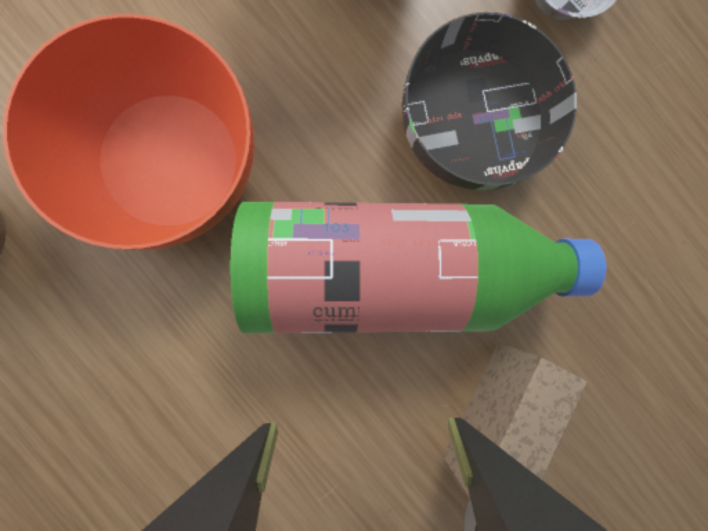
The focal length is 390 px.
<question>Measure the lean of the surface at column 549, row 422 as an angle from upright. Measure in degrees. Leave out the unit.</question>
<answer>90</answer>
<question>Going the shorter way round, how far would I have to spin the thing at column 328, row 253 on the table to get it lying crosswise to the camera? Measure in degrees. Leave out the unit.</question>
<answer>0</answer>
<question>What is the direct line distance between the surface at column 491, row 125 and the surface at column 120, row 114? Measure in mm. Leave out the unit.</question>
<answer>213</answer>
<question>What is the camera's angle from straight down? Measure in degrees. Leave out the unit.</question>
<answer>5</answer>
